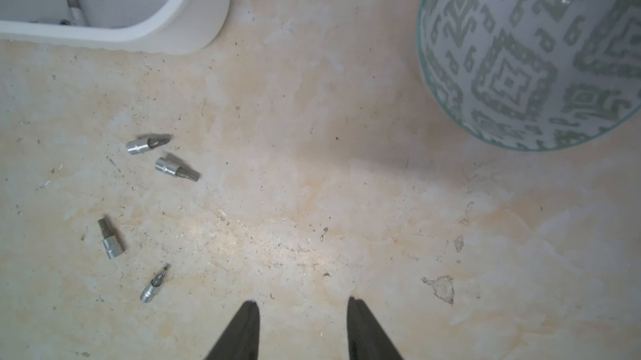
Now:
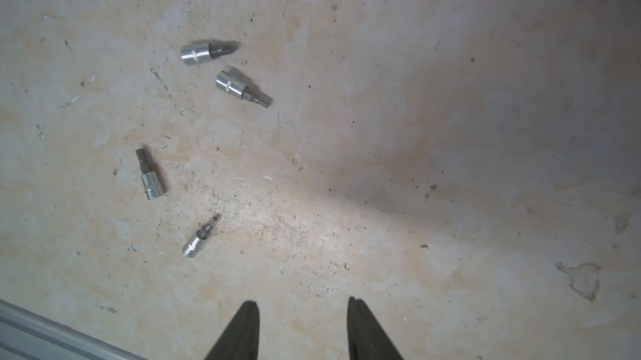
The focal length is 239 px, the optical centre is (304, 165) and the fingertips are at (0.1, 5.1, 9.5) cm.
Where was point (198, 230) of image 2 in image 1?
[152, 279]
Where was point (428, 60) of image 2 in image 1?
[307, 140]
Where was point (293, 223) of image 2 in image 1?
[227, 266]
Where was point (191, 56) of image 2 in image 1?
[134, 149]
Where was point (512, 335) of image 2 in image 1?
[402, 338]
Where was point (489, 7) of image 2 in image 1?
[342, 103]
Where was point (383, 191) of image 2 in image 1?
[291, 235]
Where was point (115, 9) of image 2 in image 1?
[76, 115]
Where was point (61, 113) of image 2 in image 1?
[36, 195]
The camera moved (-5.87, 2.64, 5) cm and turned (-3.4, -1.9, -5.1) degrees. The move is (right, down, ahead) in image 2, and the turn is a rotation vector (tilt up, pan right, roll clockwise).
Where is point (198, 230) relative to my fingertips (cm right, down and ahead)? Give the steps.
In image 1: (152, 279)
Lens distortion: small
With the camera's turn undone = (152, 279) rotated by (3.4, 1.9, 5.1) degrees = (158, 247)
Parallax in x = 158 - 198 = -40 px
Pixels from centre = 158 - 304 = -146 px
Depth = (focal length * move right - pixels from centre * move ahead) / parallax = (239 * (-5.87) - (-146) * 5) / (-40) = (-1402.93 - (-730)) / (-40) = -672.93 / (-40) = 16.8 cm
Right of the camera ≈ -7.4 cm
Down from the camera ≈ 4.3 cm
Offset = (right, down, depth) - fingertips = (-7.4, 4.3, 16.8) - (0.1, 5.1, 9.5) = (-7.5, -0.8, 7.3) cm
Between the fingers? no
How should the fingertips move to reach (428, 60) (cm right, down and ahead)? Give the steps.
In image 1: (307, 140)
Lens distortion: small
With the camera's turn undone = (307, 140) rotated by (3.4, 1.9, 5.1) degrees = (318, 126)
Parallax in x = 318 - 428 = -110 px
Pixels from centre = 318 - 304 = 14 px
Depth = (focal length * move right - pixels from centre * move ahead) / parallax = (239 * (-5.87) - 14 * 5) / (-110) = (-1402.93 - 70) / (-110) = -1472.93 / (-110) = 13.4 cm
Right of the camera ≈ 7.0 cm
Down from the camera ≈ -5.5 cm
Offset = (right, down, depth) - fingertips = (7.0, -5.5, 13.4) - (0.1, 5.1, 9.5) = (6.9, -10.6, 3.9) cm
Between the fingers? no
